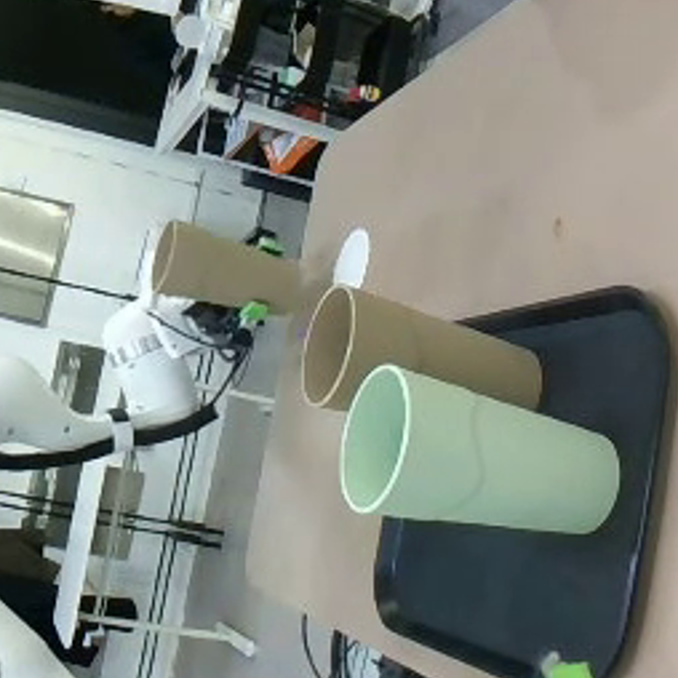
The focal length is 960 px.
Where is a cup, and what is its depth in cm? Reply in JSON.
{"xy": [433, 452], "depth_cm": 51.1}
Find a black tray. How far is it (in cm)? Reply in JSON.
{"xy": [497, 599], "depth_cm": 66.6}
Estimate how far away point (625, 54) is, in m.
0.628
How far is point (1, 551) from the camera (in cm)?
387.2
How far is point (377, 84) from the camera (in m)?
3.193
